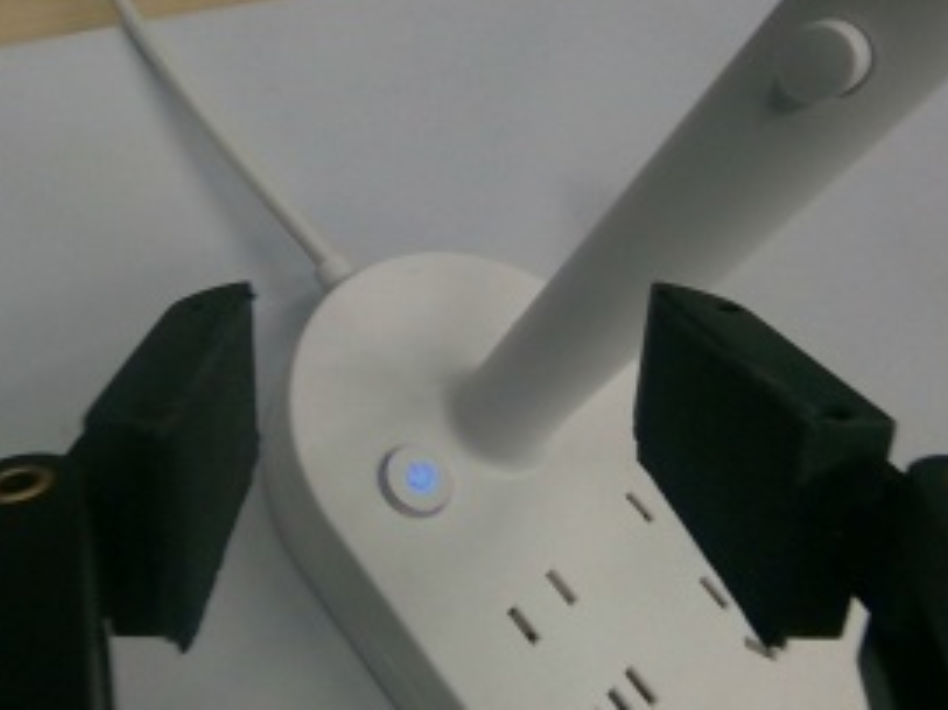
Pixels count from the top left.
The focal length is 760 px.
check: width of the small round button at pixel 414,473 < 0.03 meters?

Yes

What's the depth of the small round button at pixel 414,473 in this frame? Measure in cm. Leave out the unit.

16

